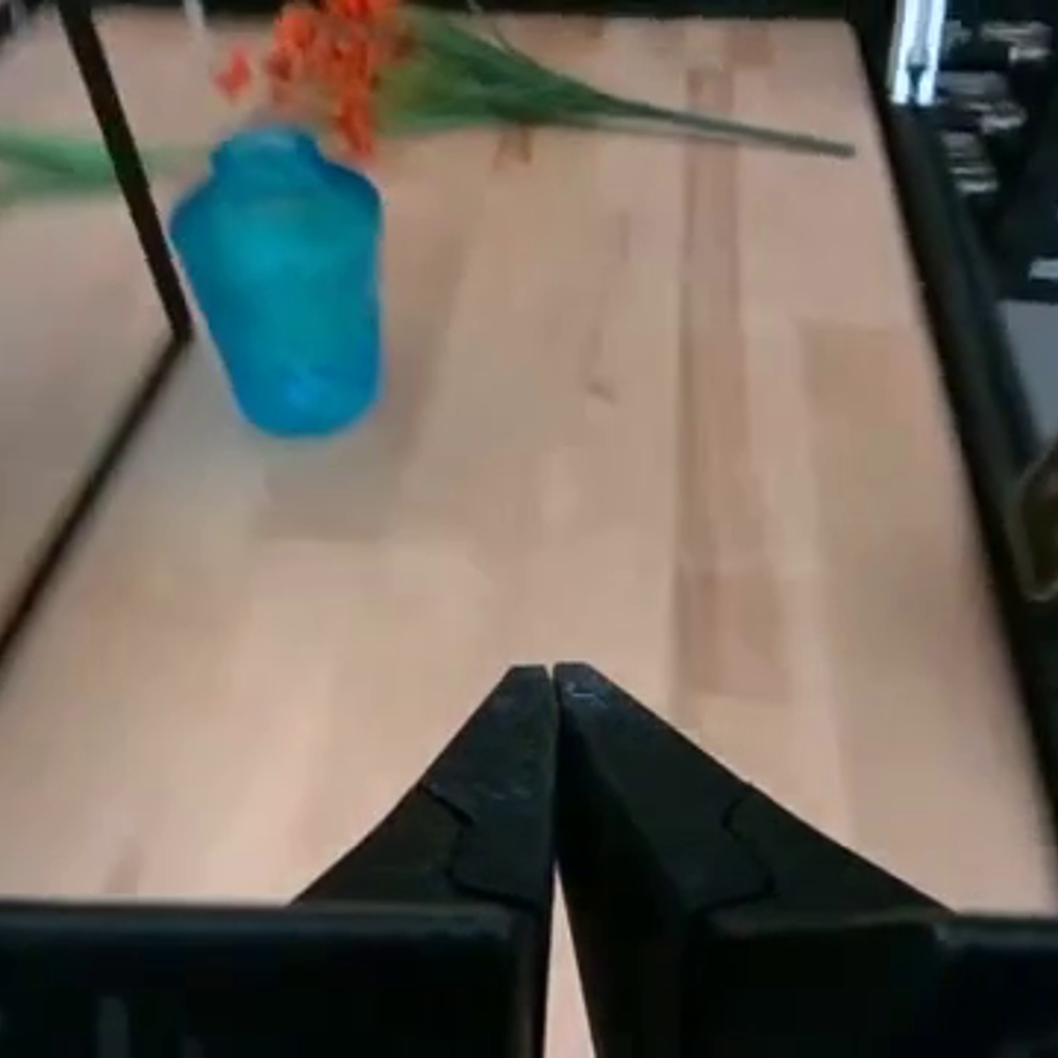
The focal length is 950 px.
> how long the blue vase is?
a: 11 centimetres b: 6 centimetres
a: 11 centimetres
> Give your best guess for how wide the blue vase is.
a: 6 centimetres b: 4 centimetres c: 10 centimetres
a: 6 centimetres
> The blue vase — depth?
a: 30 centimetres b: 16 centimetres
a: 30 centimetres
